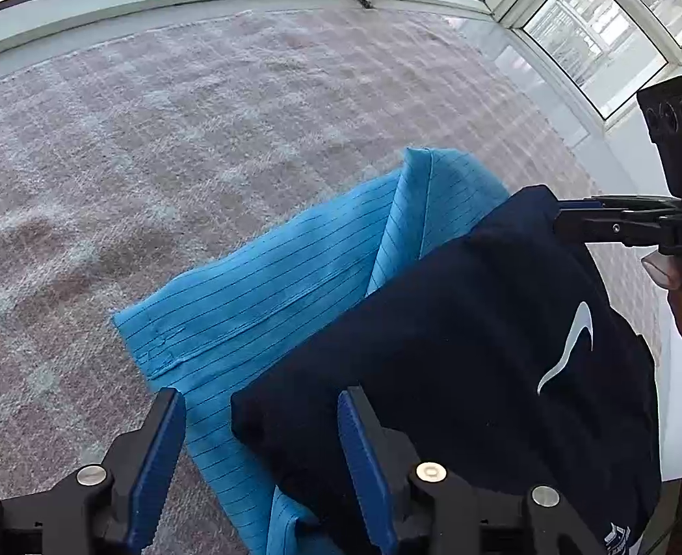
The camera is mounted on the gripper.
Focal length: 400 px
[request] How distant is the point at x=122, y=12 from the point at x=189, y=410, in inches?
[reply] I get 11.1 in.
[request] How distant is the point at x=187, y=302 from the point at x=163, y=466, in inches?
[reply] I get 2.5 in.
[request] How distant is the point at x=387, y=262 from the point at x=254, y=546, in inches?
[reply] I get 4.7 in.
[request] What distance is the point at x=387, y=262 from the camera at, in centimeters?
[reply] 16.6 cm from the camera.
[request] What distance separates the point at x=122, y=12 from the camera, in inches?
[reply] It's roughly 8.5 in from the lens.
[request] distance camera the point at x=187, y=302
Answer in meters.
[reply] Around 0.132 m.
